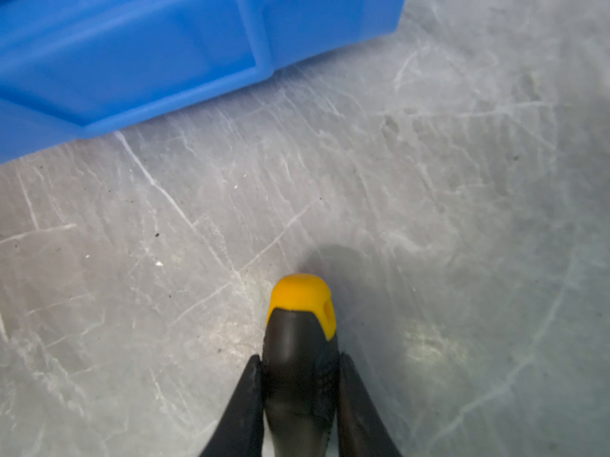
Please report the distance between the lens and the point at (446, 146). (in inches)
3.8 in.
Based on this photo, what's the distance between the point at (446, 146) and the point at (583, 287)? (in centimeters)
6.6 cm.
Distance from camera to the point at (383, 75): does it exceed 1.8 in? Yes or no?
Yes.
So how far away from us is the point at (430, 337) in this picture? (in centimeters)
9.7 cm.
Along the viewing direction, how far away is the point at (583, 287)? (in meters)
0.092 m.
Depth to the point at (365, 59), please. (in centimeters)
10.1 cm.
